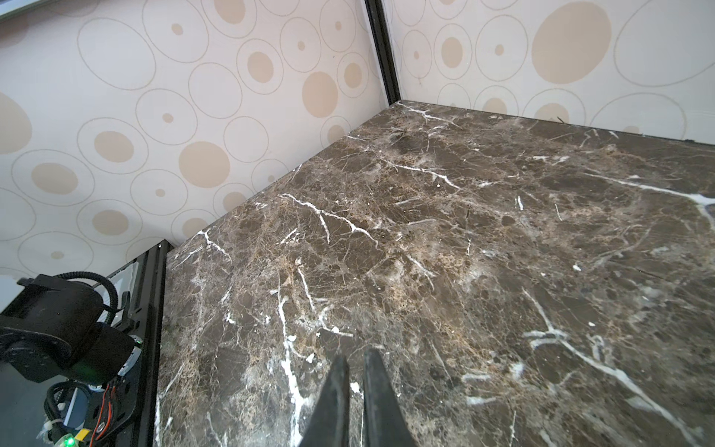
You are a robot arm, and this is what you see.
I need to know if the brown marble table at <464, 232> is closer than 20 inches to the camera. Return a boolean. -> True
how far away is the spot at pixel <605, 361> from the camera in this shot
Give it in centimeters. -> Looks like 20.1 centimeters.
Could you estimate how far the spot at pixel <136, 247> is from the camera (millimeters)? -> Looks like 589 millimeters.
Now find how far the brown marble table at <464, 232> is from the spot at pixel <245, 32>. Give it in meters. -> Best guess: 0.588 meters.
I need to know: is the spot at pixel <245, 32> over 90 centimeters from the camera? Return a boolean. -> False
